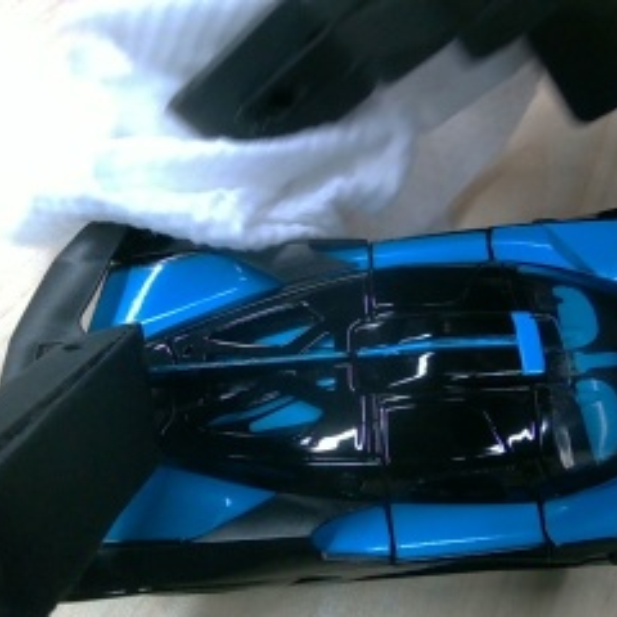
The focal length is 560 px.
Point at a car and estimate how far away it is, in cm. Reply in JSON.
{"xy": [425, 392], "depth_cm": 8.5}
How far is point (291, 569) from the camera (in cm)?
8.9
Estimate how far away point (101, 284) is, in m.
0.100
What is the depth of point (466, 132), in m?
0.125
